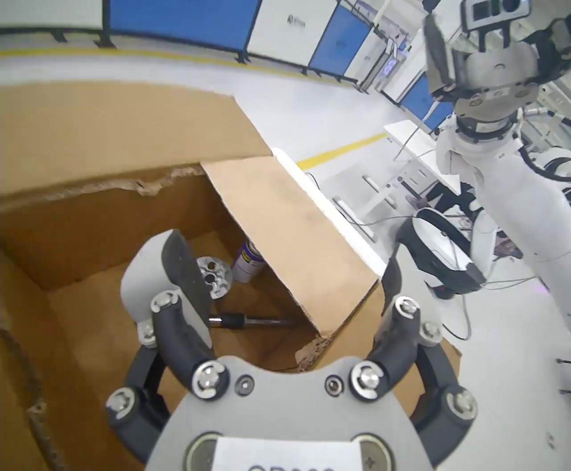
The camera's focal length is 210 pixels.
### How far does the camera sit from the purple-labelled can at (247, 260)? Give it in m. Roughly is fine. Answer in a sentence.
The distance between the lens and the purple-labelled can at (247, 260) is 0.30m.

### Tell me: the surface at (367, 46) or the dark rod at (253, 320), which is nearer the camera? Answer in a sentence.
Between the dark rod at (253, 320) and the surface at (367, 46), the nearer to the camera turns out to be the dark rod at (253, 320).

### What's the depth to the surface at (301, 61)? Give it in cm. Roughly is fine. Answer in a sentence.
From the viewpoint of this photo, the surface at (301, 61) is 292cm away.

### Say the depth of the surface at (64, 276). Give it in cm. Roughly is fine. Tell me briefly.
The surface at (64, 276) appears at a camera distance of 23cm.

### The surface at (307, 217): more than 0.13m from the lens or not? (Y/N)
Y

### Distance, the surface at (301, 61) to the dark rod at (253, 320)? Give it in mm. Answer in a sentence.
distance from the surface at (301, 61) to the dark rod at (253, 320) is roughly 3678mm

